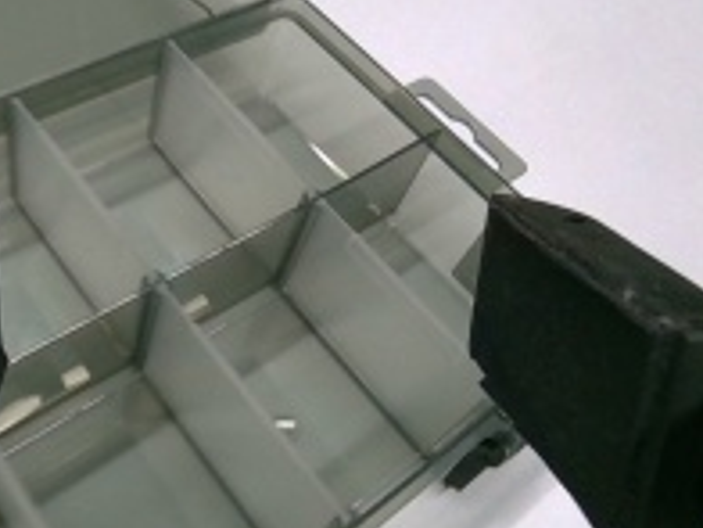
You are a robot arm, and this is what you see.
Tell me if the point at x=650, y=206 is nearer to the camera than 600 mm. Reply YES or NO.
YES

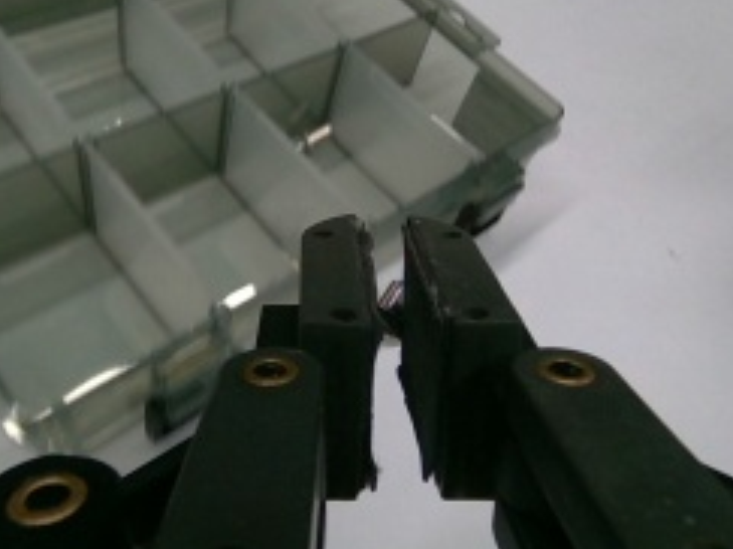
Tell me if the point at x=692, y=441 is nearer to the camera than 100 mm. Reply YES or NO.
NO

